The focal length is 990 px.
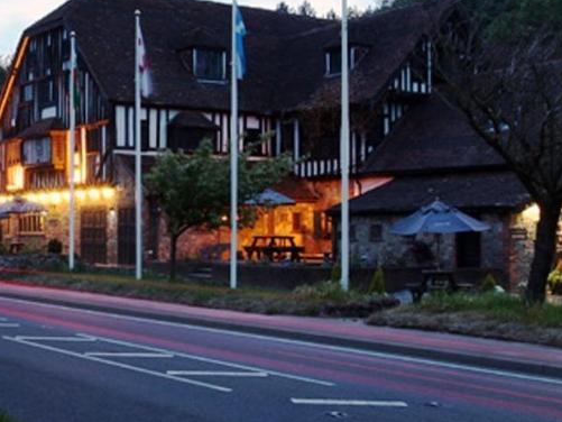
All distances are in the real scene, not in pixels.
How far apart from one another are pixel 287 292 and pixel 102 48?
66.7 feet

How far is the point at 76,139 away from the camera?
41.9 m

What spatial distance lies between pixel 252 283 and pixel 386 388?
1673 cm

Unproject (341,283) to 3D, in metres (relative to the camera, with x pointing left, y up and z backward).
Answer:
(-1.37, -1.65, -23.01)

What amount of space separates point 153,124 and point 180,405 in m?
29.3

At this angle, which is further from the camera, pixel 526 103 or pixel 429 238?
pixel 429 238

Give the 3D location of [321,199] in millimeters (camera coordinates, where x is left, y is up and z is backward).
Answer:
(-1576, 472, -39604)

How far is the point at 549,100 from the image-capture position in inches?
764

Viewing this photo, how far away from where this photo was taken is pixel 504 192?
3005cm

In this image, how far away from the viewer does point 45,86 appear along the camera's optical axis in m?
44.4

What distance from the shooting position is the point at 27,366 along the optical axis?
13326 mm

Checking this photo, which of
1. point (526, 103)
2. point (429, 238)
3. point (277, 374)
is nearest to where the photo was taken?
point (277, 374)

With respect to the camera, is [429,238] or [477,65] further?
[429,238]

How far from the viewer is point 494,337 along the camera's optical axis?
680 inches

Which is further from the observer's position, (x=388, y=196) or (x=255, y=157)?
(x=255, y=157)

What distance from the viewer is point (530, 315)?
17485mm

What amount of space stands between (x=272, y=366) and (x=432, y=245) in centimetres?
1868

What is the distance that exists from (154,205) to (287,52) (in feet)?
39.5

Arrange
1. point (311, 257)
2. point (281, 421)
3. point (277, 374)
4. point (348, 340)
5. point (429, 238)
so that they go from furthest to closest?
point (311, 257), point (429, 238), point (348, 340), point (277, 374), point (281, 421)

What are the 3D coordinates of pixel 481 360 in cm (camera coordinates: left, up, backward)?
(-290, -217, -1487)

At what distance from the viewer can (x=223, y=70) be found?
4204 centimetres

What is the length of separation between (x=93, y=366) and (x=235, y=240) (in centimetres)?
1228

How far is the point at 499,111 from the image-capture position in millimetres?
21897
